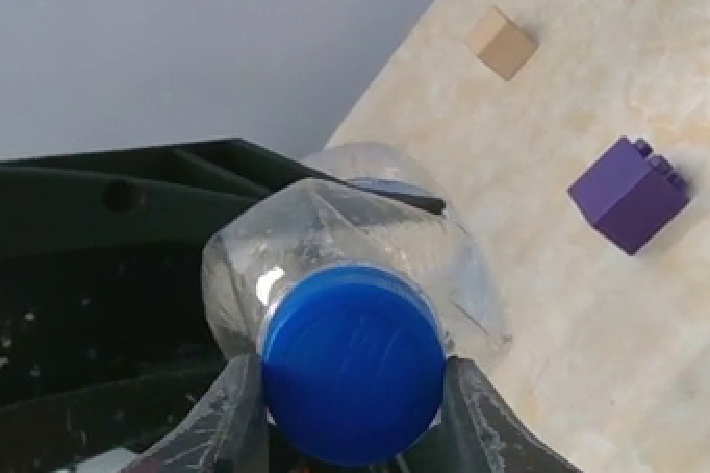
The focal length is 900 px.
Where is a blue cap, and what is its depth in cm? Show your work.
Location: (350, 340)
Opposite edges: (353, 265), (353, 465)
Span in the image = 465 − 265 = 200 px
True span ≈ 3.2 cm
Depth = focal length × true span ÷ span in the image = 900 × 3.2 ÷ 200 = 14.4 cm
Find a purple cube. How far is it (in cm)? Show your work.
Location: (634, 194)
Opposite edges: (596, 227), (666, 158)
Span in the image = √((666 − 596)² + (227 − 158)²) = 98 px
True span ≈ 4.5 cm
Depth = focal length × true span ÷ span in the image = 900 × 4.5 ÷ 98 = 41.3 cm
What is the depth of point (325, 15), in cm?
75.7
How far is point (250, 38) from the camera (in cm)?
74.5
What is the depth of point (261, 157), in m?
0.265
